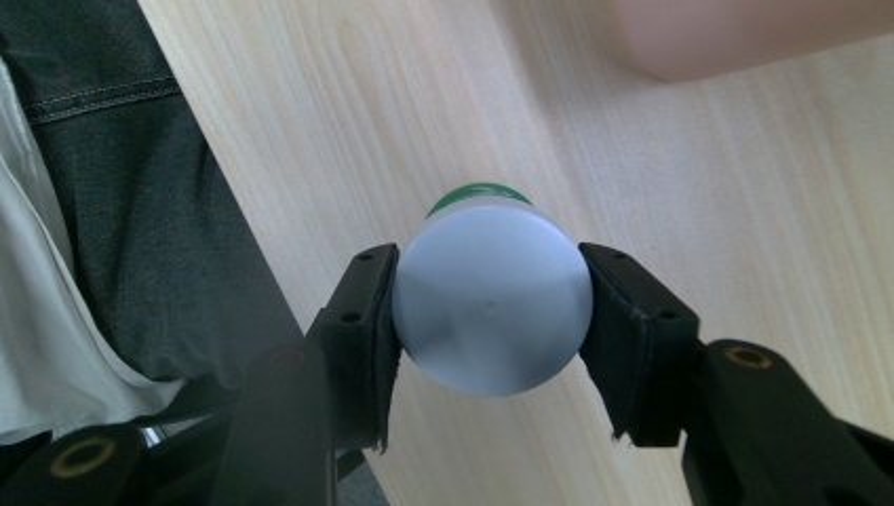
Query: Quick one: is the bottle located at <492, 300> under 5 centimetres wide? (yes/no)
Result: yes
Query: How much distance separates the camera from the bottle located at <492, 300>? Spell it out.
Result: nine centimetres
